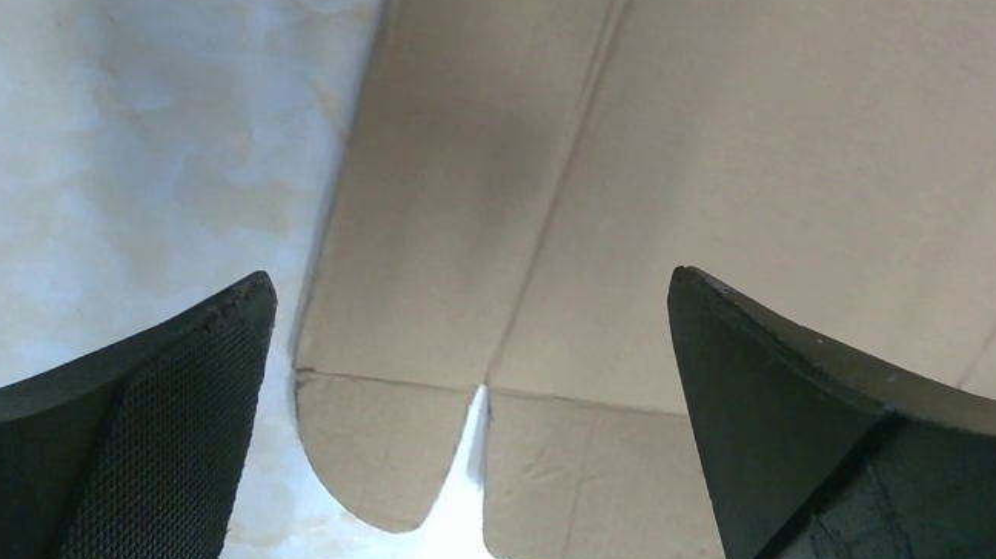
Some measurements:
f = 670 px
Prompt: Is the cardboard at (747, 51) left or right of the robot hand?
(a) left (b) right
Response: b

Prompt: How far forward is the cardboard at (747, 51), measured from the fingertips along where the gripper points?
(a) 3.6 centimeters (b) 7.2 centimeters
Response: b

